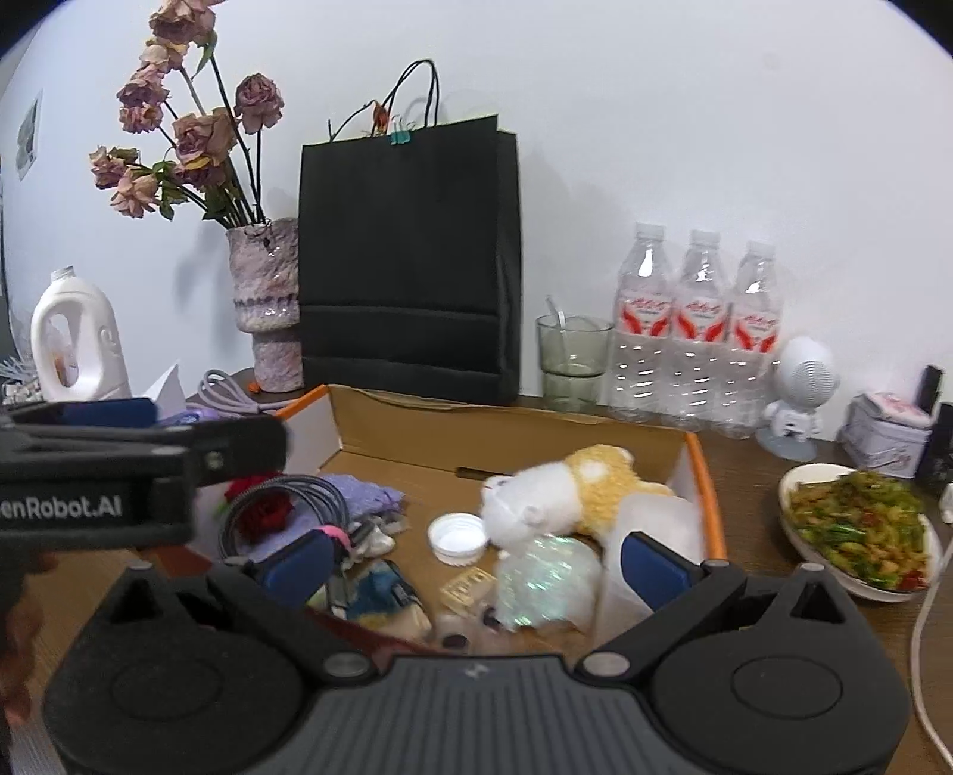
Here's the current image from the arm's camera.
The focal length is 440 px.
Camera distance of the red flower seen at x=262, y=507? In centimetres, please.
28.8 centimetres
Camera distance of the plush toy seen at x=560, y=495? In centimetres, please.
28.8 centimetres
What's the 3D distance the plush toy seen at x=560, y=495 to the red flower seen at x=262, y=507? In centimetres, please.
21.0 centimetres
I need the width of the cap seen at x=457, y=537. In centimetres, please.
4.1 centimetres
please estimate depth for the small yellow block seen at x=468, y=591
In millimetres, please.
258 millimetres
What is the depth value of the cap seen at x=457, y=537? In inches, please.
11.7 inches
